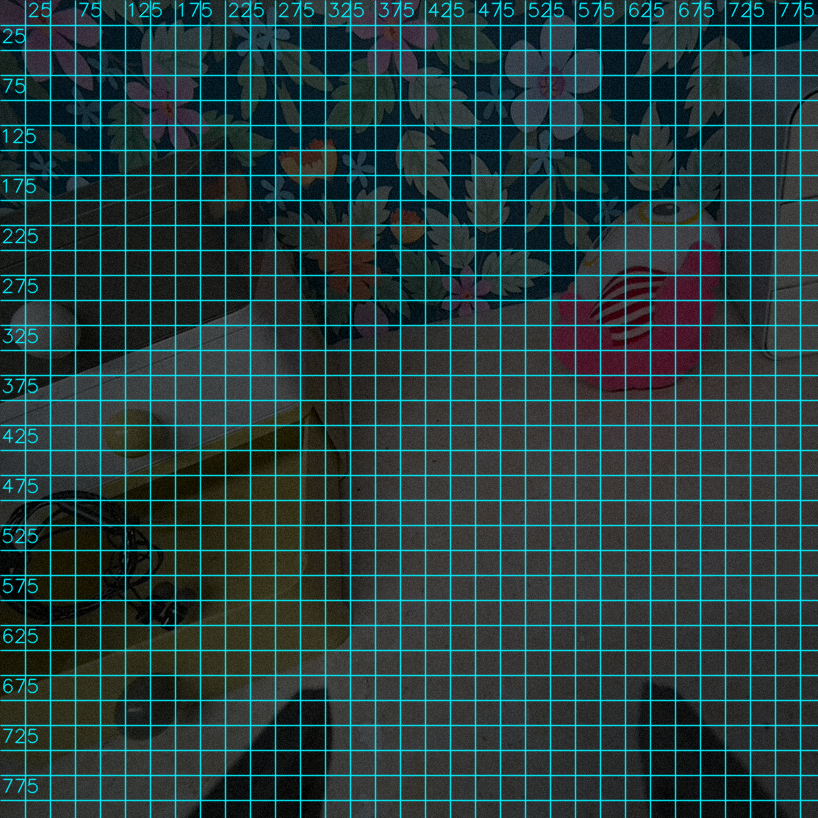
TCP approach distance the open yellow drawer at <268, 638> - 5.1 in
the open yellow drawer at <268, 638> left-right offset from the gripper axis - left: 4.4 in
